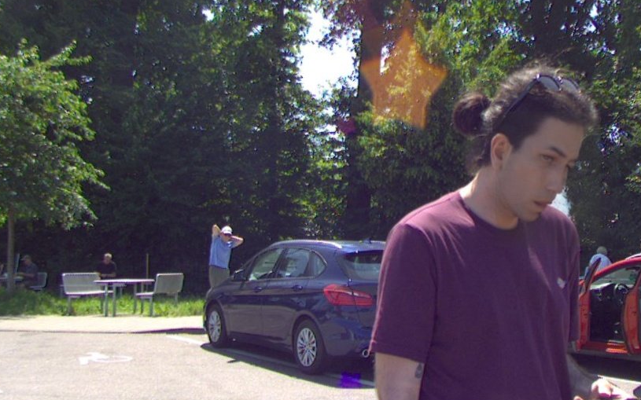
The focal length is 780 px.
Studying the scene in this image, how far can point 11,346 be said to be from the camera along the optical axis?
1143cm

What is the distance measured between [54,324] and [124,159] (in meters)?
13.2

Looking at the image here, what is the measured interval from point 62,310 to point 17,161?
3.51m

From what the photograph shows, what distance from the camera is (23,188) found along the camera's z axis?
1810cm

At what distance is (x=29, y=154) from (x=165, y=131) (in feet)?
27.2

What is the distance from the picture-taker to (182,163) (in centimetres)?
3106

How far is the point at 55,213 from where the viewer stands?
1857 cm

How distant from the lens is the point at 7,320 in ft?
49.6

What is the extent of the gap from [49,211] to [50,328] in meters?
6.15

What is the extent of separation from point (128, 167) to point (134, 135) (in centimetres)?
117

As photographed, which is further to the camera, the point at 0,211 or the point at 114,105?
the point at 114,105

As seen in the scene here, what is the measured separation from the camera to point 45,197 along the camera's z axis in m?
18.4

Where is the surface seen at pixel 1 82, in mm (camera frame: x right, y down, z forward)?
(-7246, -2535, 18139)

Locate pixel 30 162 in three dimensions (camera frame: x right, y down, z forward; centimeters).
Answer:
(-650, -79, 1777)

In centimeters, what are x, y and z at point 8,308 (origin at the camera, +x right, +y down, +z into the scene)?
(-655, 220, 1650)

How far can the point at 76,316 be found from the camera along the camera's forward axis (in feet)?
52.3

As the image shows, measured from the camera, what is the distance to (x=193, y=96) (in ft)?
102

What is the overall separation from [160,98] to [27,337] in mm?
15892

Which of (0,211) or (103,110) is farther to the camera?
(103,110)

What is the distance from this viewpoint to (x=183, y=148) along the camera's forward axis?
28.8 m
